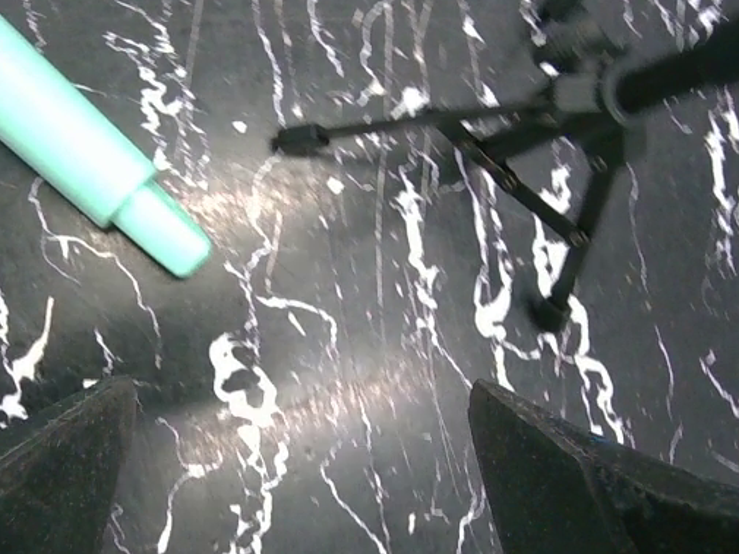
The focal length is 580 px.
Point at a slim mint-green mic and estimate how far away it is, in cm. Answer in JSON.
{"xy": [27, 108], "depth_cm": 19.6}
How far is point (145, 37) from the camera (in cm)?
23.4
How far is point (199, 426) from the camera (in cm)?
25.0
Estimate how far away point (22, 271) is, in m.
0.227
